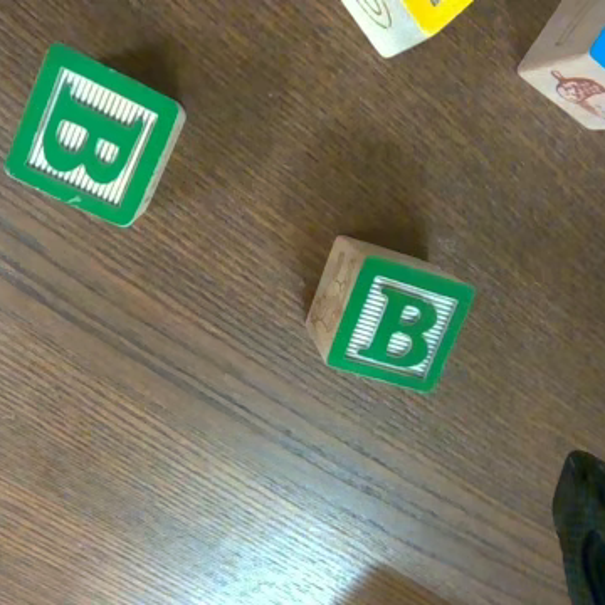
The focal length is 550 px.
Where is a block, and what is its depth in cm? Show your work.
Pixel: (101, 125)
Edges: (28, 108), (163, 169)
Size in the image = sqrt((163 - 28)^2 + (169 - 108)^2) = 148 px
Real size ≈ 3.1 cm
Depth = focal length * real size / size in the image = 550 * 3.1 / 148 = 11.5 cm
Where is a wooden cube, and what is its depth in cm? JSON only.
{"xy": [399, 24], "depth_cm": 12.6}
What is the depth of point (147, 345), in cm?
16.4
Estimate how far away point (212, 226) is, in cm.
15.5
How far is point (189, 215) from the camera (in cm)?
15.4
